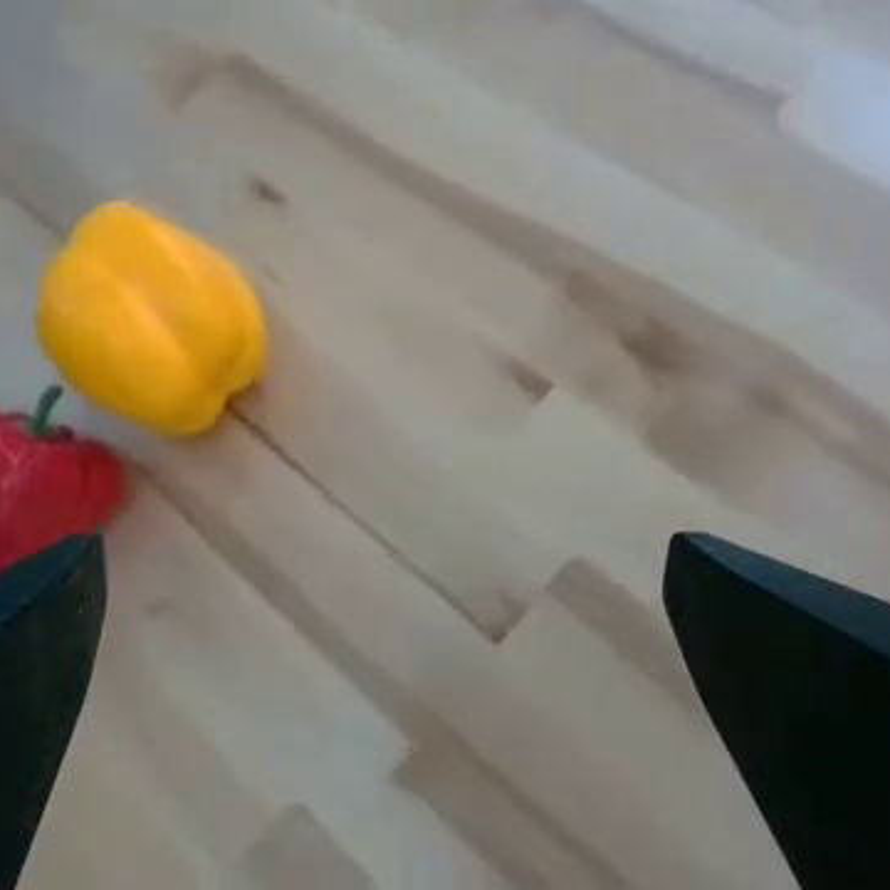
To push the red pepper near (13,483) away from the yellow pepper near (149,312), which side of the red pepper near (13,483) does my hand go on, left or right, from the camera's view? right
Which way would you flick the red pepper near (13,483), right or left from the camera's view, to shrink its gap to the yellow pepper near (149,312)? right
